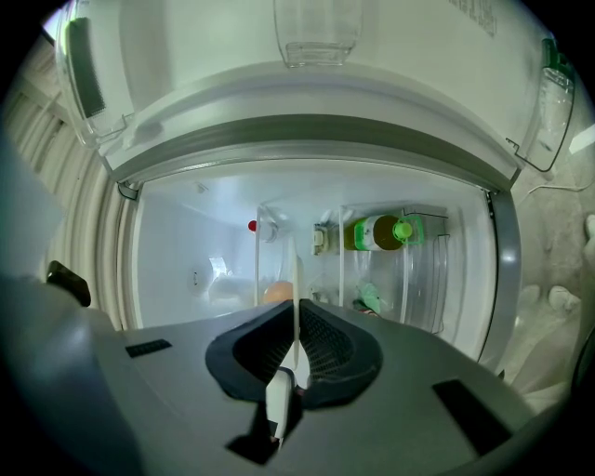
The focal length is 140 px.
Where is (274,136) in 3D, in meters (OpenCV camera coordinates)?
(-0.023, -0.101, 0.125)

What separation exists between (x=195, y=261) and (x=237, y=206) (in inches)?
8.40

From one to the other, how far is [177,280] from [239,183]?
0.301 metres

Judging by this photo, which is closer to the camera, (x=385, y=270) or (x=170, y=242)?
(x=170, y=242)

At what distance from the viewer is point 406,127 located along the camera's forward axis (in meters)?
0.099

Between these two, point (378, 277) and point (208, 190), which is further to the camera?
point (378, 277)

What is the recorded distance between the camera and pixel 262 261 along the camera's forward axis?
0.593 m

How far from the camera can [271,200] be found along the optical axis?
0.303m

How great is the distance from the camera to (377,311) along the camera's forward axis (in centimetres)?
38.0

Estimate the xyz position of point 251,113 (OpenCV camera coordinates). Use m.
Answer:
(-0.043, -0.113, 0.102)

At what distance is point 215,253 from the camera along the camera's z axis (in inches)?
18.29

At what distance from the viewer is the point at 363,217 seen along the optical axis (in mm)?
391

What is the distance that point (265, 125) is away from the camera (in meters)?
0.113

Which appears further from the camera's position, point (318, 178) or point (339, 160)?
point (318, 178)

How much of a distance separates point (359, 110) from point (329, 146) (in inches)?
1.94

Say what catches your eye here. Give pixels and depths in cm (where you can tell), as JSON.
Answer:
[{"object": "green-capped bottle", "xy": [376, 232], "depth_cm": 30.2}, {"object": "egg", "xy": [278, 292]}]

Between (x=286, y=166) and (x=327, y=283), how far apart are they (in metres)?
0.504

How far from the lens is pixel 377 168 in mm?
174
